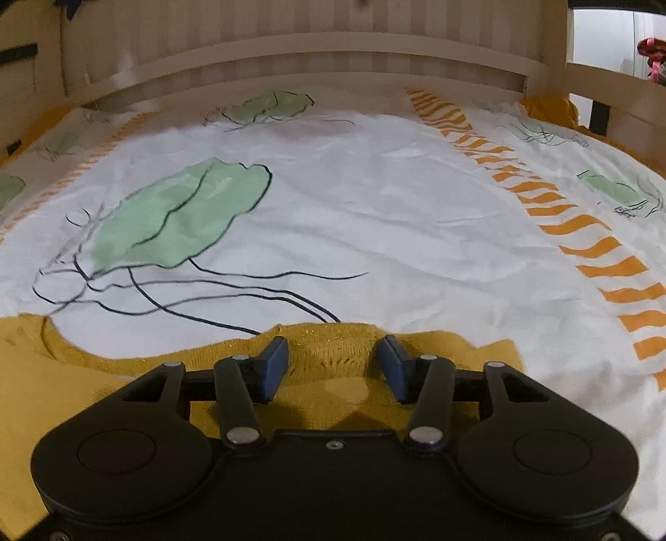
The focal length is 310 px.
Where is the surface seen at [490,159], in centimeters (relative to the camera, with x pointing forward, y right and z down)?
(39.3, 22.4, -16.5)

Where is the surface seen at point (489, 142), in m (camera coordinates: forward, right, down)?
(0.460, 0.267, -0.225)

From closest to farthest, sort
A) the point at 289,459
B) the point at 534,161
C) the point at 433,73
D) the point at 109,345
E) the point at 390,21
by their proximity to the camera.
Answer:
the point at 289,459 → the point at 109,345 → the point at 534,161 → the point at 390,21 → the point at 433,73

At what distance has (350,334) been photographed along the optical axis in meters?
0.132

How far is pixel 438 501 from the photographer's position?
3.9 cm

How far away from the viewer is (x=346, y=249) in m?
0.214

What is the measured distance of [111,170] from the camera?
466 mm

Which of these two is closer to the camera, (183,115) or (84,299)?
(84,299)

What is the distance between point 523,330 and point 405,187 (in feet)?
0.639

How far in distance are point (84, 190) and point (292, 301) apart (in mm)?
508

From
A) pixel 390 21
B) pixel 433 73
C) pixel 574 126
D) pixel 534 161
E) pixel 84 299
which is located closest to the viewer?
pixel 84 299

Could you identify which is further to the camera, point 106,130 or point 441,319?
point 106,130

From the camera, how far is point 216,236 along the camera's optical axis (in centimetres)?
24.3

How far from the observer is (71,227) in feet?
1.013

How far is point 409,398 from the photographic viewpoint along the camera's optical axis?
94 millimetres

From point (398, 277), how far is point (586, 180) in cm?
43.1

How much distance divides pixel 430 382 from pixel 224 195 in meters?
0.294

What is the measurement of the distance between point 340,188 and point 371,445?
0.271 m

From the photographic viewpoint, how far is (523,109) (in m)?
0.754

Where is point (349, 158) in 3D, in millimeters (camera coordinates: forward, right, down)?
(376, 17, -144)

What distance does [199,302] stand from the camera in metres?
0.178

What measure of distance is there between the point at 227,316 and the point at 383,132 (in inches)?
17.71

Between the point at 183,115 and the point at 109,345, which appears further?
the point at 183,115
